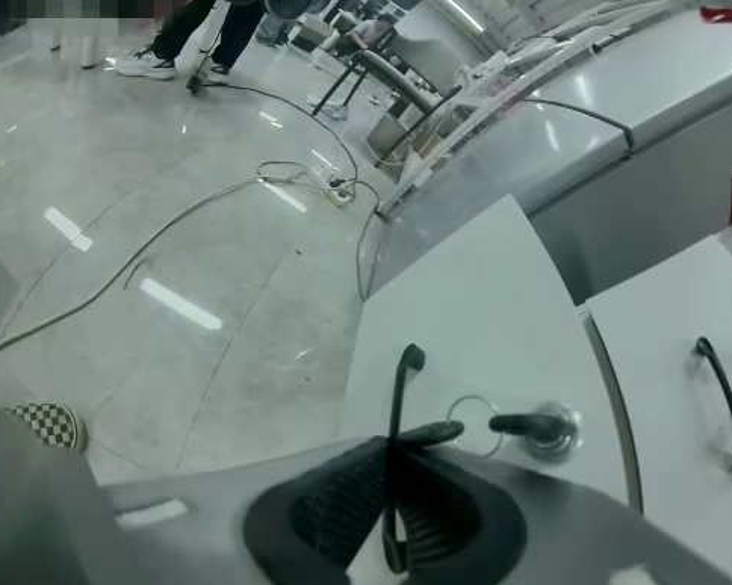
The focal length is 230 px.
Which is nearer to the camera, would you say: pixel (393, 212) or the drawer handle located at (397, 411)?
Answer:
The closer one is the drawer handle located at (397, 411).
